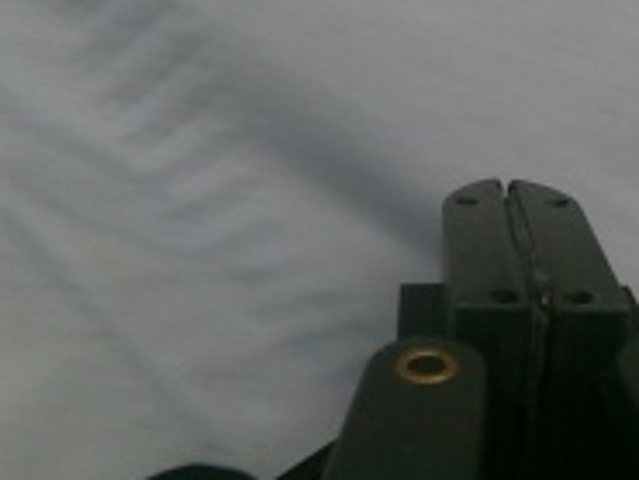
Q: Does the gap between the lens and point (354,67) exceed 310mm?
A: No.
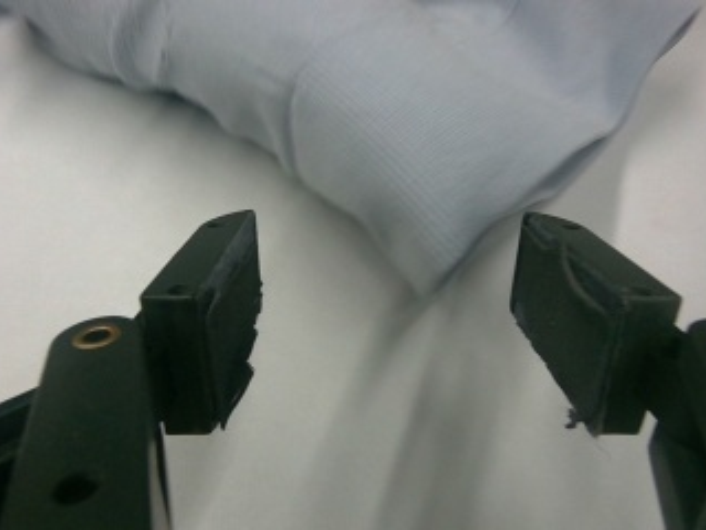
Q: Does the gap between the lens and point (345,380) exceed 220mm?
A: No.
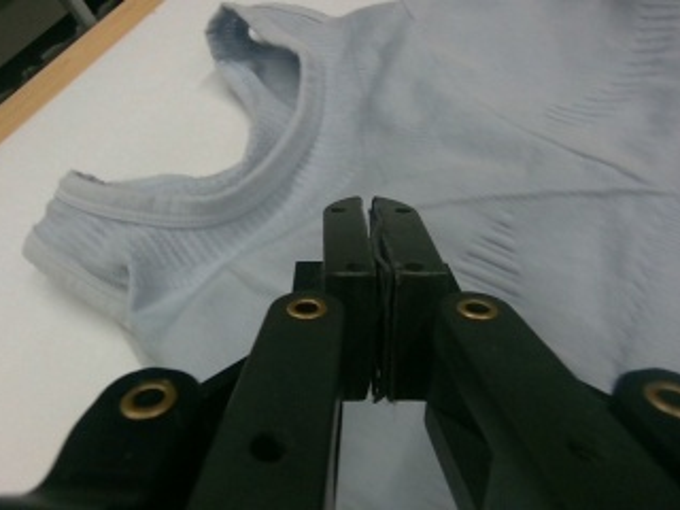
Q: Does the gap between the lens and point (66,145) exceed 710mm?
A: No.
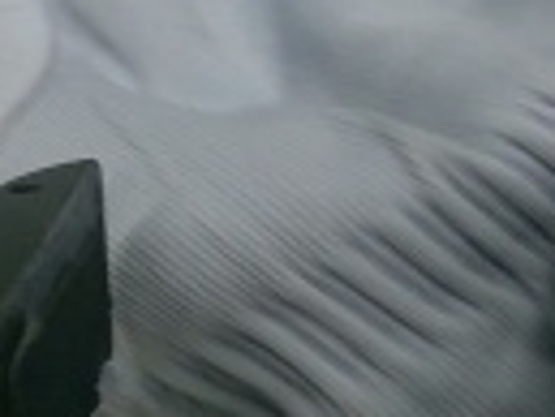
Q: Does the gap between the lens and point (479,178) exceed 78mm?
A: Yes.
